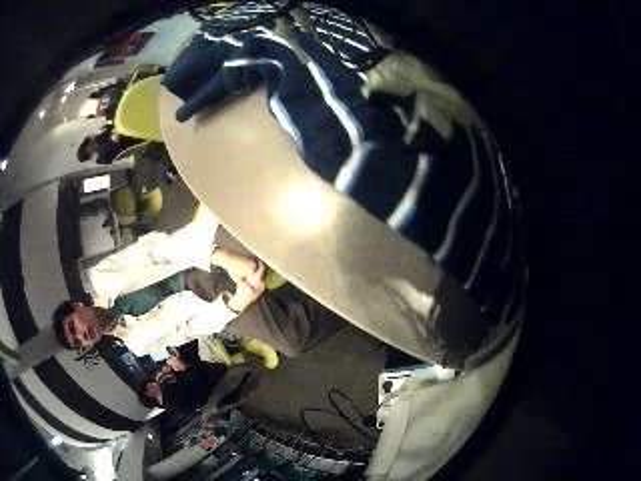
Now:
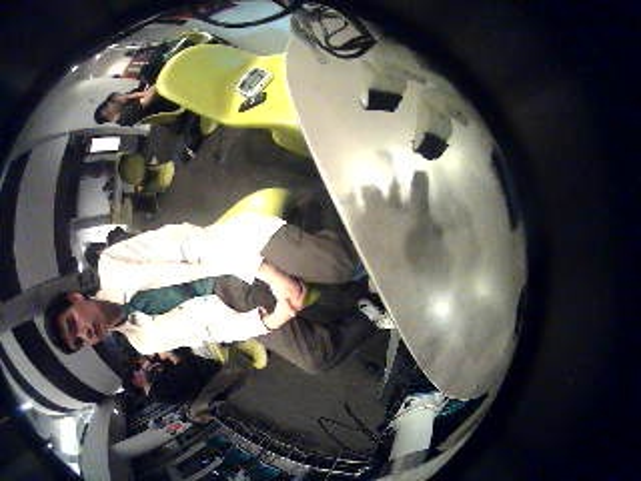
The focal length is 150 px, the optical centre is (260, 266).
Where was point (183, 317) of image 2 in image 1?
[165, 315]
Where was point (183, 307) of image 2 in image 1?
[162, 306]
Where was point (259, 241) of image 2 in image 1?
[211, 231]
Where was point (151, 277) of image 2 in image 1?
[129, 281]
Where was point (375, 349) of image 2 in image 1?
hidden
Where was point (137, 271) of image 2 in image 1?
[118, 278]
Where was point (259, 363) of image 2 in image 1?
[271, 364]
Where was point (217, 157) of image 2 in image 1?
hidden
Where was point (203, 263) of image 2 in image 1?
[169, 262]
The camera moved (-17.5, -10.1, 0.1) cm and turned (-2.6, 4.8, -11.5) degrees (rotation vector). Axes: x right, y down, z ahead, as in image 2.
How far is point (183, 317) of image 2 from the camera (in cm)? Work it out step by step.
Same point in image 1: (165, 315)
Lens distortion: too large to triangulate
Depth by eye ≈ 48.0 cm
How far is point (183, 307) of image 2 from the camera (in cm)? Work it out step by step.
Same point in image 1: (162, 306)
Lens distortion: too large to triangulate
Depth by eye ≈ 48.7 cm
